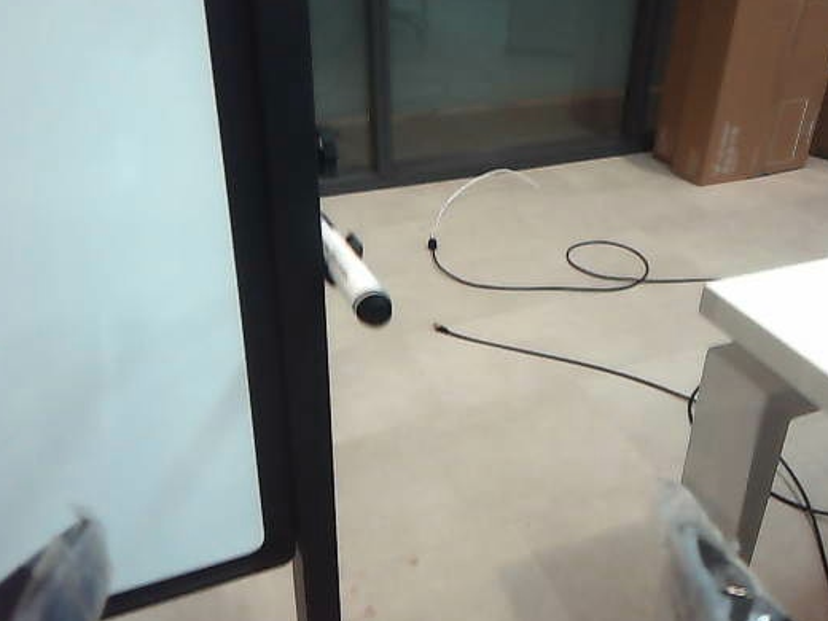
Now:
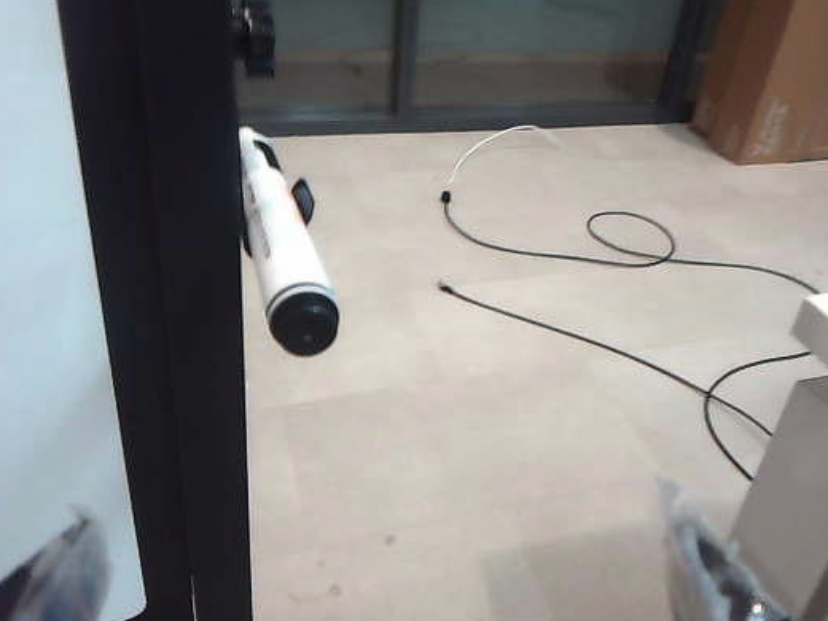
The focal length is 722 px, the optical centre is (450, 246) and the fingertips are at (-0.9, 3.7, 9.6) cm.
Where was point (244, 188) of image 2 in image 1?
[322, 241]
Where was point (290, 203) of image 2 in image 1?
[349, 247]
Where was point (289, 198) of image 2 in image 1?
[347, 245]
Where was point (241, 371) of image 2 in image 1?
[327, 364]
